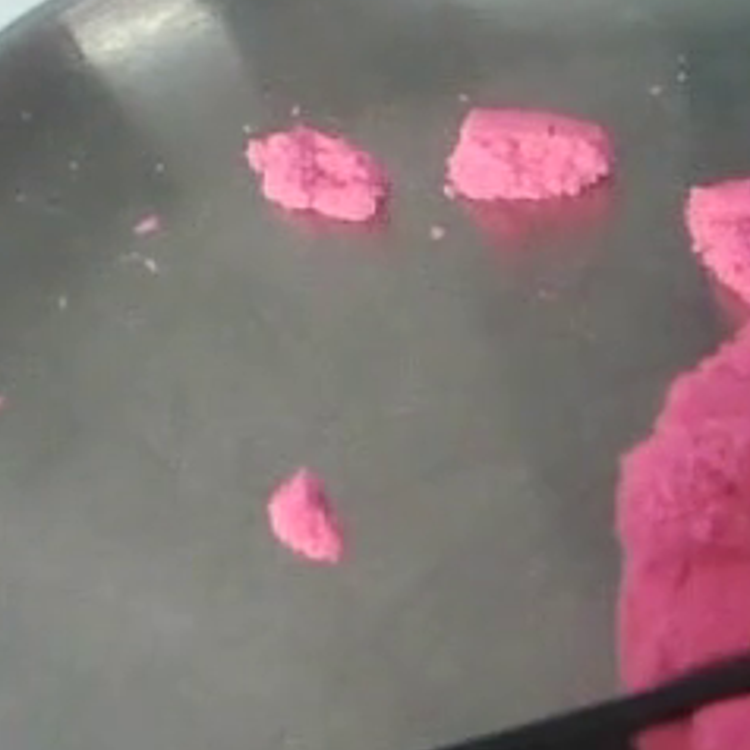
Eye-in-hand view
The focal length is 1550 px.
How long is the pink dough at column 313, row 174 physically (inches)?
0.6in

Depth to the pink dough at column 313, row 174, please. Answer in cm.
16.4cm

